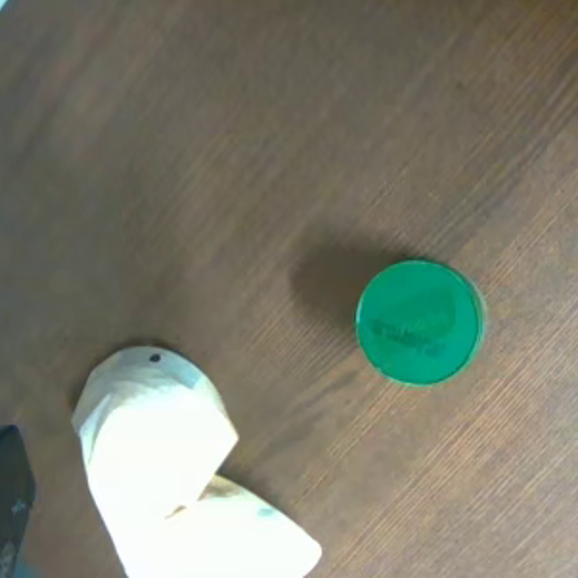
A gripper closing on the green-lidded jar needs an opening of about 68 mm.
By my estimate, the green-lidded jar is 328 mm from the camera.
The straight-line distance between the beige bag at x=163, y=464 and the green-lidded jar at x=420, y=320 is 192 mm.
